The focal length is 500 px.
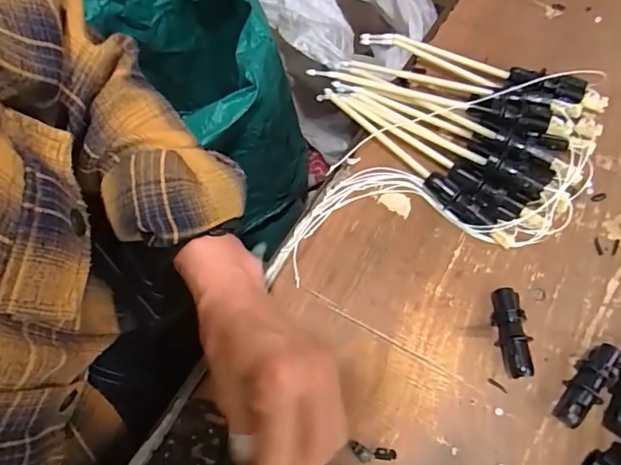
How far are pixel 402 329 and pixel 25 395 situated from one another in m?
0.261

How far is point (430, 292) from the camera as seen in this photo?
16.10 inches

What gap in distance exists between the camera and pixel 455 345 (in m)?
0.393

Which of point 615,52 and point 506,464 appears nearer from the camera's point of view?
point 506,464

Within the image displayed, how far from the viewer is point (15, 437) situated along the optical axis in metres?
0.258

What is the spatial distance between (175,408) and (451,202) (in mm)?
273

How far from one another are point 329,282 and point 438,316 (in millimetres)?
91

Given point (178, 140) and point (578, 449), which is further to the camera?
point (578, 449)

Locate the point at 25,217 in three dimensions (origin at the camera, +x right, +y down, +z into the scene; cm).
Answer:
(-13.5, -0.7, 23.9)

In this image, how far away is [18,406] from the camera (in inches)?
9.97

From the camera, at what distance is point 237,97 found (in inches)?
24.00

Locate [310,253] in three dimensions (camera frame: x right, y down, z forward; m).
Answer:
(0.000, 0.017, 0.420)

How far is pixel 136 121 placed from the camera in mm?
326

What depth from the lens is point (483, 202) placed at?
0.429 m

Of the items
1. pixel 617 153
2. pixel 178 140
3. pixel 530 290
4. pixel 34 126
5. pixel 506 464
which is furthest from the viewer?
pixel 617 153

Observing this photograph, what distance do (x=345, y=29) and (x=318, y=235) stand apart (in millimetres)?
398

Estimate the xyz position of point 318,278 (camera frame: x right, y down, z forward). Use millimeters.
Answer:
(7, 38, 414)

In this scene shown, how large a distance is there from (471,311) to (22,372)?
0.313 m

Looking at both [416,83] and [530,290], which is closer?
[530,290]

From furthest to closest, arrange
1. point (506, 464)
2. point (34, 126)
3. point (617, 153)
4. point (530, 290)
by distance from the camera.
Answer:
1. point (617, 153)
2. point (530, 290)
3. point (506, 464)
4. point (34, 126)

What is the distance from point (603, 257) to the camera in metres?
0.417

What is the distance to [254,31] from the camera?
64.1cm

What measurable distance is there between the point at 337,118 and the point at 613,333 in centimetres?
63.2
